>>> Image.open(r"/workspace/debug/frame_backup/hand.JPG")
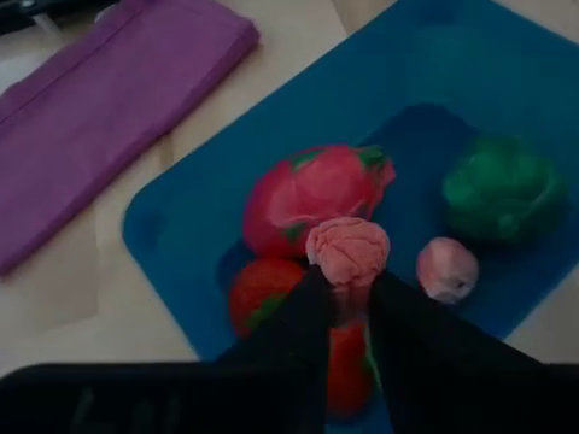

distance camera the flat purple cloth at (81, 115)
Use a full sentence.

The camera sees the flat purple cloth at (81, 115) at a depth of 29 centimetres.

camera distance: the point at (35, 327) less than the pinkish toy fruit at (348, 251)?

no

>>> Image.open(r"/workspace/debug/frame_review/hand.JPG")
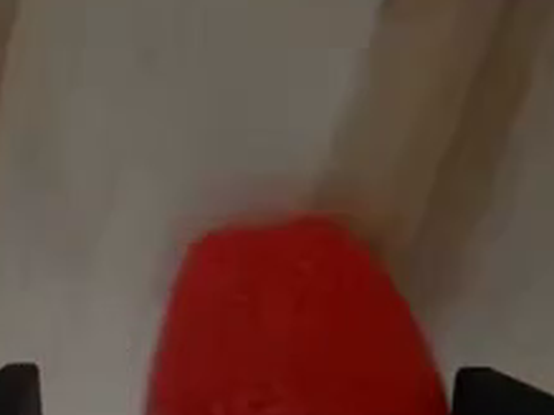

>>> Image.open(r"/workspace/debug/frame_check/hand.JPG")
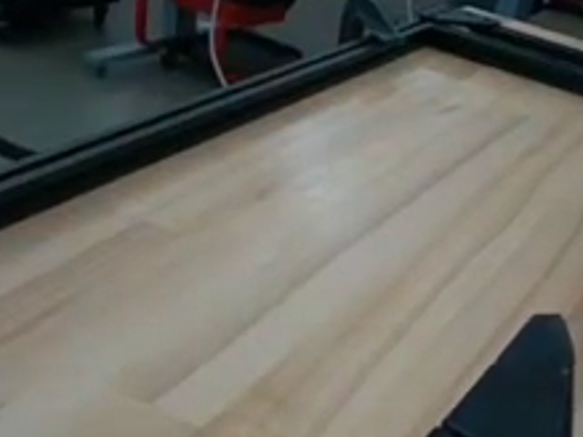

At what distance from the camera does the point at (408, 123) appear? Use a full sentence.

The camera is separated from the point at (408, 123) by 61 centimetres.

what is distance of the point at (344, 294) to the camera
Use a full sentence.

The distance between the camera and the point at (344, 294) comes out to 41 centimetres.

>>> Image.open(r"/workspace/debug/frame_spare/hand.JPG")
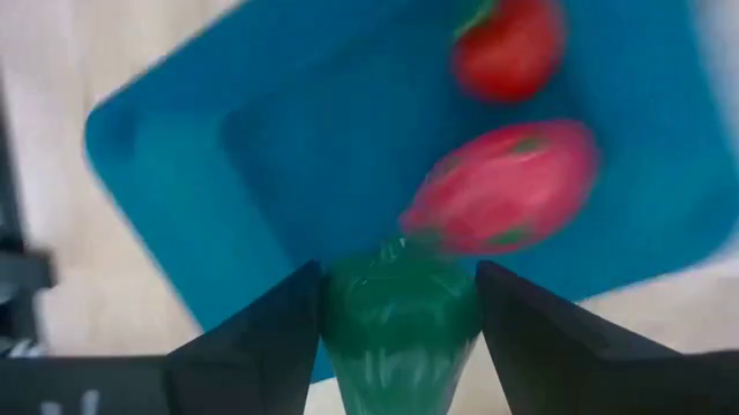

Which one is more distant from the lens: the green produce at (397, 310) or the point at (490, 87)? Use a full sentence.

As for the green produce at (397, 310) and the point at (490, 87), the farther away is the point at (490, 87).

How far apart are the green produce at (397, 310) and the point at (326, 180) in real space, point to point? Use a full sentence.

The direct distance between the green produce at (397, 310) and the point at (326, 180) works out to 12 centimetres.

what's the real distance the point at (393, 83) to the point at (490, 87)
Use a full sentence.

The distance of the point at (393, 83) from the point at (490, 87) is about 5 centimetres.

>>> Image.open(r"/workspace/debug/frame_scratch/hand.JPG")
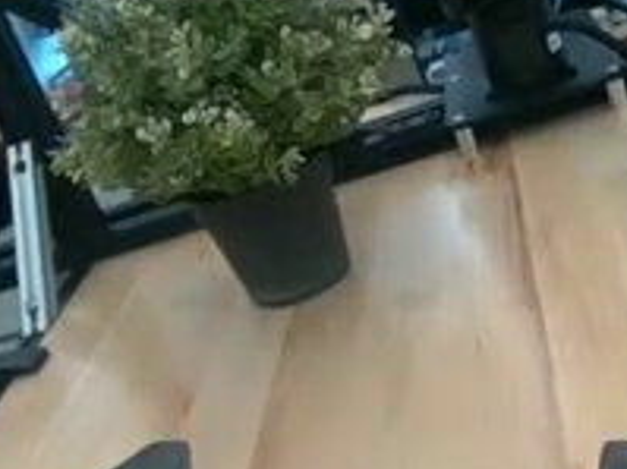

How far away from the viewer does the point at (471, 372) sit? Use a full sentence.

The distance from the camera to the point at (471, 372) is 46 centimetres.

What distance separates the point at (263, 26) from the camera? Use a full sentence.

From where the picture was taken, the point at (263, 26) is about 52 centimetres away.

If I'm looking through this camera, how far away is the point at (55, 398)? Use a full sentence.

In camera coordinates, the point at (55, 398) has a depth of 61 centimetres.

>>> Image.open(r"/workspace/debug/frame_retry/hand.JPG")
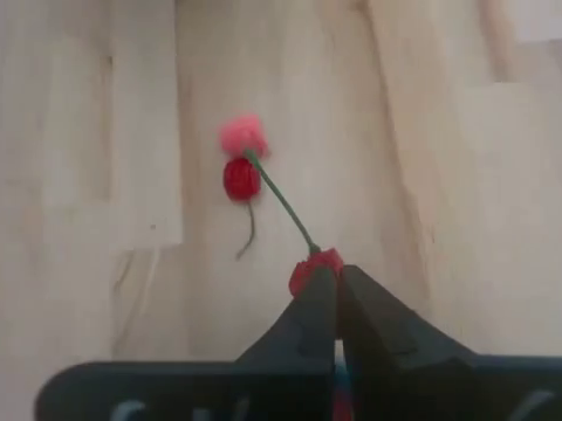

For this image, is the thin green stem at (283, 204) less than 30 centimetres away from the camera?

yes

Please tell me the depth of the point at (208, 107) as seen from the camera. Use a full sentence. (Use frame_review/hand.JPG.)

The z-distance from the camera to the point at (208, 107) is 11 centimetres.

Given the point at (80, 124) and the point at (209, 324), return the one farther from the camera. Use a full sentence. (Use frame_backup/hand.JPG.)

Of the two, the point at (80, 124) and the point at (209, 324), the farther is the point at (80, 124).

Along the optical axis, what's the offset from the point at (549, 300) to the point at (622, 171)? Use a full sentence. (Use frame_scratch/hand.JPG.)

Measured from the camera, the point at (622, 171) sits behind the point at (549, 300) by 11 centimetres.

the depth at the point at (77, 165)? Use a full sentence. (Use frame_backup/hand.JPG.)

Looking through the camera, the point at (77, 165) is about 27 centimetres away.

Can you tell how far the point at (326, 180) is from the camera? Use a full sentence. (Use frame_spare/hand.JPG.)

Relative to the camera, the point at (326, 180) sits at a depth of 19 centimetres.

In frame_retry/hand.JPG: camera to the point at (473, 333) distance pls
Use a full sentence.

The distance from the camera to the point at (473, 333) is 20 centimetres.

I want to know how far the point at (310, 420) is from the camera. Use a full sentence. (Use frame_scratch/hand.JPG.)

In camera coordinates, the point at (310, 420) has a depth of 47 centimetres.

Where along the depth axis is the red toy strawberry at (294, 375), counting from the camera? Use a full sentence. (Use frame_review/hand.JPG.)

From the look of it, the red toy strawberry at (294, 375) is 10 centimetres from the camera.

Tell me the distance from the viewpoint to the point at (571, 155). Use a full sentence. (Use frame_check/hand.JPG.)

The photo places the point at (571, 155) at a depth of 59 centimetres.

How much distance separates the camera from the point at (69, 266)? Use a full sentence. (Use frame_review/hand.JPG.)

The distance from the camera to the point at (69, 266) is 12 centimetres.

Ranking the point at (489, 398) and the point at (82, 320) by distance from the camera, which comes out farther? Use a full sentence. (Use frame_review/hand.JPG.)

Seen from the camera, of the point at (489, 398) and the point at (82, 320) the further one is the point at (82, 320).

